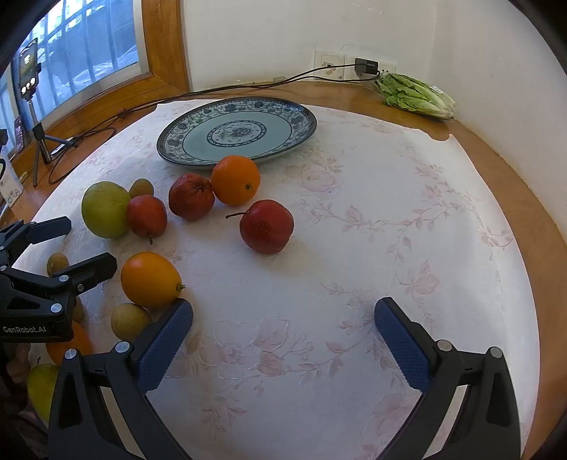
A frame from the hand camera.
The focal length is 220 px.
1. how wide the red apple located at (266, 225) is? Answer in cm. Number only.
3.0
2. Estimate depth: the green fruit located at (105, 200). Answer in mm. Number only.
116
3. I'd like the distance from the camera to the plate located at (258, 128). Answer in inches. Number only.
9.1
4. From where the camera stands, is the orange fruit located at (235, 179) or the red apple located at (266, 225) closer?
red apple
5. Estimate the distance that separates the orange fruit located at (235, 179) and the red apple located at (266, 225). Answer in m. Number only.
0.046
